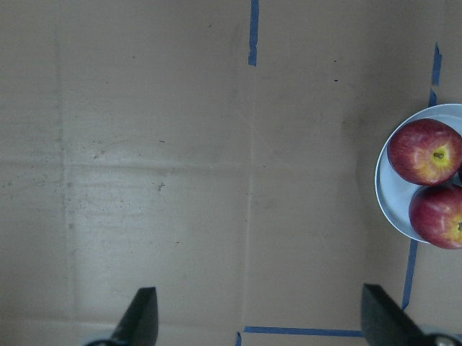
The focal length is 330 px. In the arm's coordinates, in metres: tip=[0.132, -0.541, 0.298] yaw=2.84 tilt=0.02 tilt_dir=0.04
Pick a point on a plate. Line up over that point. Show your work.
Plate: at (395, 191)
Spot straight below the gripper: (246, 193)
Offset right in the picture ≈ 0.200 m
Offset up in the picture ≈ 0.000 m
Picture right, in the arm's axes = (cos(yaw), sin(yaw)) = (cos(2.84), sin(2.84)) = (-0.955, 0.297)
Picture up, in the arm's axes = (-sin(yaw), cos(yaw)) = (-0.297, -0.955)
Move = offset right × picture right + offset up × picture up = 0.200 × (-0.955, 0.297) + 0.000 × (-0.297, -0.955) = (-0.191, 0.059) m
Target = tip + move = (0.132, -0.541) + (-0.191, 0.059) = (-0.059, -0.482) m
Distance to move = √((-0.191)² + 0.059²) = 0.200 m
Lined up before the move (within 0.02 m)? 0.200 ≥ 0.02, so no
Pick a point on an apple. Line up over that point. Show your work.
Apple: at (424, 151)
Spot straight below the gripper: (246, 193)
Offset right in the picture ≈ 0.199 m
Offset up in the picture ≈ 0.058 m
Picture right, in the arm's axes = (cos(yaw), sin(yaw)) = (cos(2.84), sin(2.84)) = (-0.955, 0.297)
Picture up, in the arm's axes = (-sin(yaw), cos(yaw)) = (-0.297, -0.955)
Move = offset right × picture right + offset up × picture up = 0.199 × (-0.955, 0.297) + 0.058 × (-0.297, -0.955) = (-0.207, 0.004) m
Target = tip + move = (0.132, -0.541) + (-0.207, 0.004) = (-0.075, -0.537) m
Distance to move = √((-0.207)² + 0.004²) = 0.207 m
Lined up before the move (within 0.02 m)? 0.207 ≥ 0.02, so no
